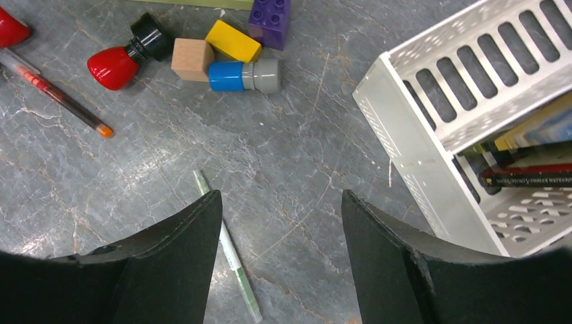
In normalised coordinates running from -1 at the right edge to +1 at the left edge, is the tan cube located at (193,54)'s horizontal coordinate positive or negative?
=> positive
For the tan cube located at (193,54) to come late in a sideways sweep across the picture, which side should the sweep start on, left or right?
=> right
